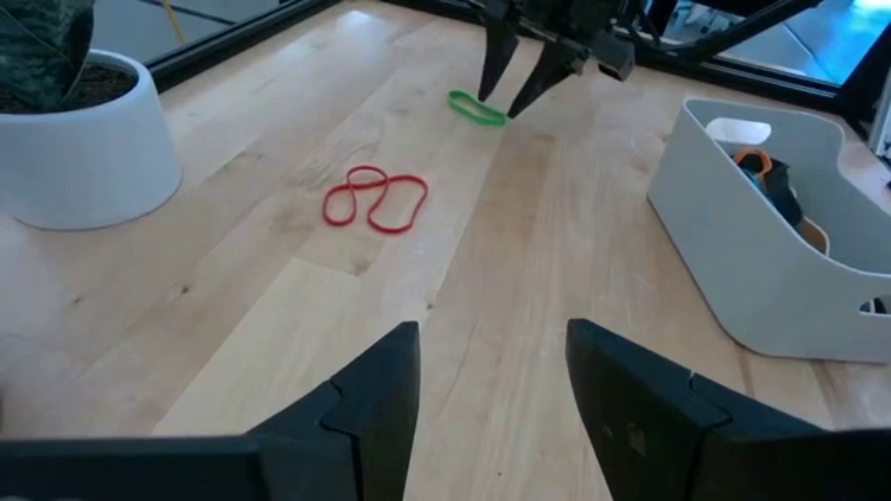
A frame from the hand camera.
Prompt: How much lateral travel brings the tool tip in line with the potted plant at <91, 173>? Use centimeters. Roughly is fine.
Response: Left by 21 cm.

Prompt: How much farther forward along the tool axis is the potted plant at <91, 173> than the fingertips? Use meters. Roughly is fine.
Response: 0.15 m.

